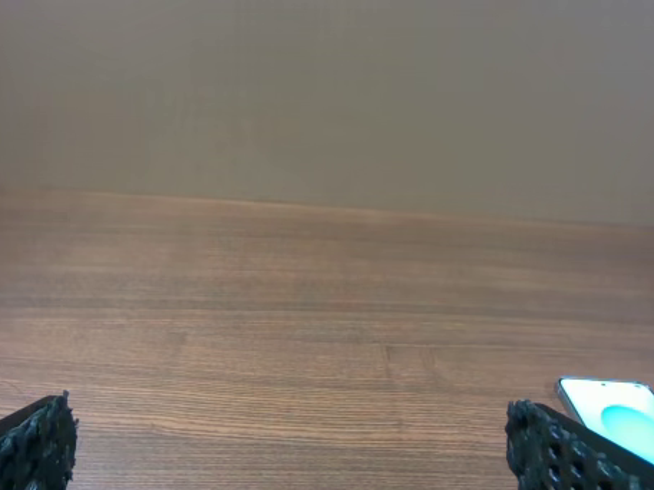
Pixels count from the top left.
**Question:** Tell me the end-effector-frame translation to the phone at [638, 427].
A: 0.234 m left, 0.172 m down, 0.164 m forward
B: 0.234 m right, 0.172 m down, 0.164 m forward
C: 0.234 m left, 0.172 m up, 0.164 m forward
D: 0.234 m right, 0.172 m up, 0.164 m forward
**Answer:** B

